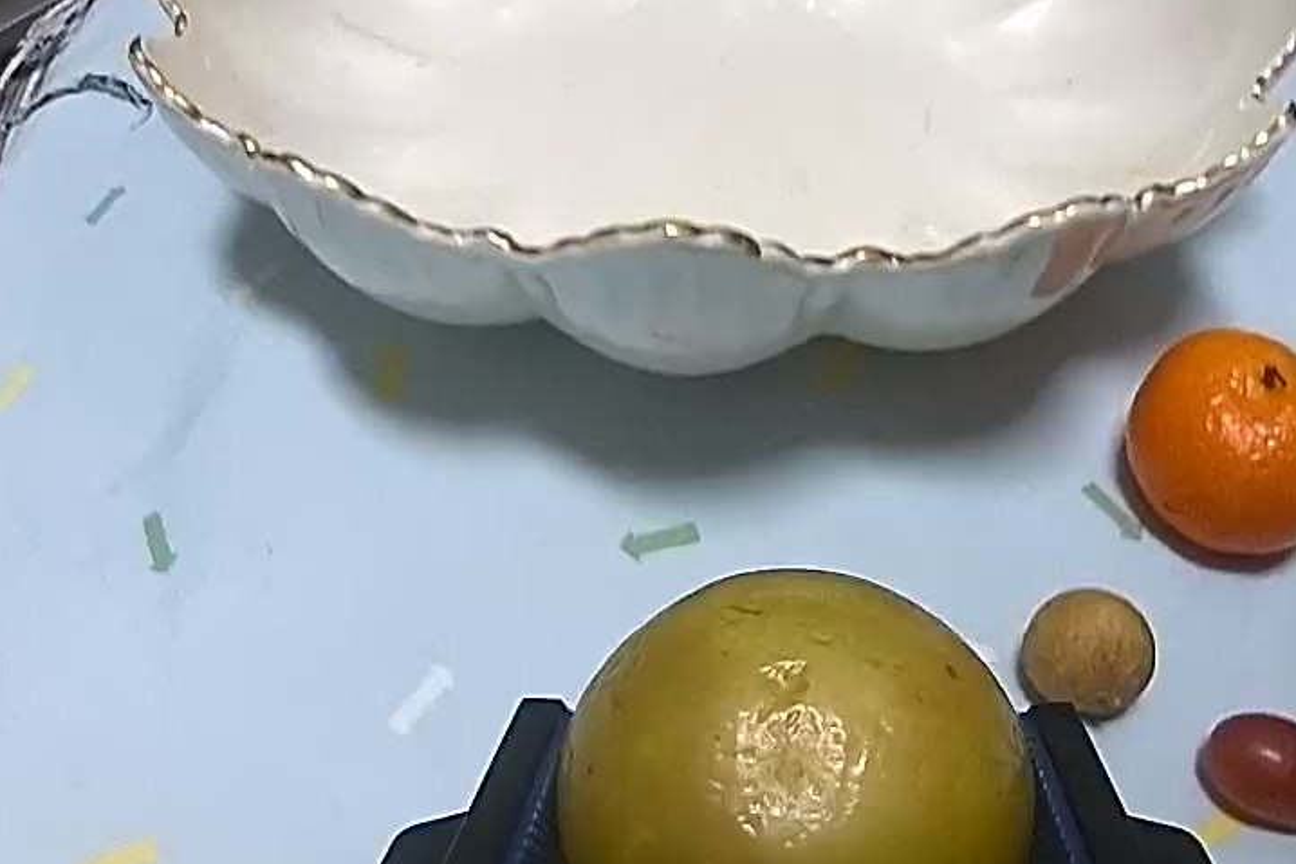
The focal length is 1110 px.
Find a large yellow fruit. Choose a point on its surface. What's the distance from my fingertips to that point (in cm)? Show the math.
Where the fingertips would meet: at (784, 734), depth ≈ 13.1 cm
Large yellow fruit: at (796, 807), depth ≈ 8.8 cm
Ahead = object depth − fingertip depth = 8.8 − 13.1 = -4.3 cm
Right of the fingertips ≈ 0.1 cm
Down from the fingertips ≈ -0.5 cm
Distance = √(ahead² + right² + down²) = √((-4.3)² + 0.1² + (-0.5)²) = 4.3 cm
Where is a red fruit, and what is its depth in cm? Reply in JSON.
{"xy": [1280, 767], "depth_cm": 17.0}
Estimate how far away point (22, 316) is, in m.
0.224
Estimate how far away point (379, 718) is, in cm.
18.0
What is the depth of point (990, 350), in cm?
24.2
